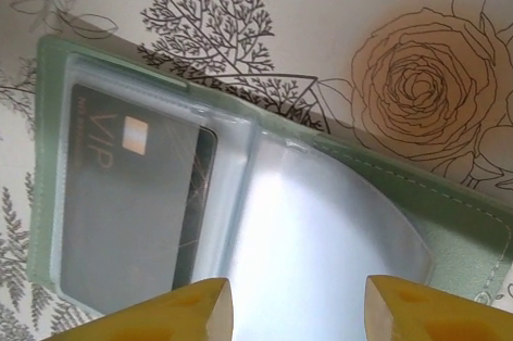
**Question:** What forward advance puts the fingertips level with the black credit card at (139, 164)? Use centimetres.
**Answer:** 5.4

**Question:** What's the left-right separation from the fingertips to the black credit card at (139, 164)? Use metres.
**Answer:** left by 0.052

